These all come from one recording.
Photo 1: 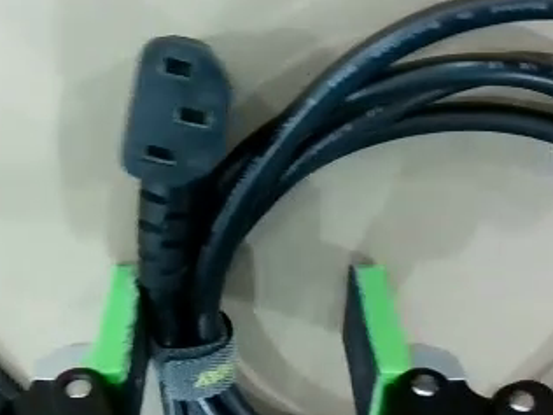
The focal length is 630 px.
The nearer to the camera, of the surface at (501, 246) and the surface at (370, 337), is the surface at (370, 337).
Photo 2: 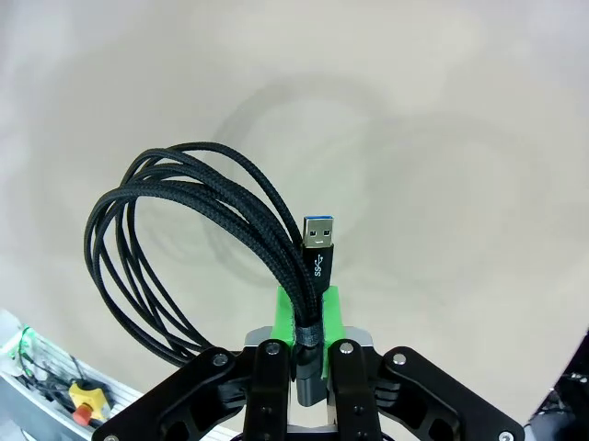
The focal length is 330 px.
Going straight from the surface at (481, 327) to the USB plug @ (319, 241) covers 21.8cm.
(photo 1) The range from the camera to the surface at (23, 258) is 14.7cm.
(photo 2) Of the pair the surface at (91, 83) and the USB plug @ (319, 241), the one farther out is the surface at (91, 83).
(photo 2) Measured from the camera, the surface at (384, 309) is 26.9cm away.
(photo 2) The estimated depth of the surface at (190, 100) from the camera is 25.1cm.
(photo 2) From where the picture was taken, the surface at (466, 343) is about 26.5cm away.
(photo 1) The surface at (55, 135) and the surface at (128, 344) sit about 5.0cm from each other.
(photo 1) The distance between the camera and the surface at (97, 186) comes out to 14.0cm.
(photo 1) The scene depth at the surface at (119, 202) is 14.2cm.
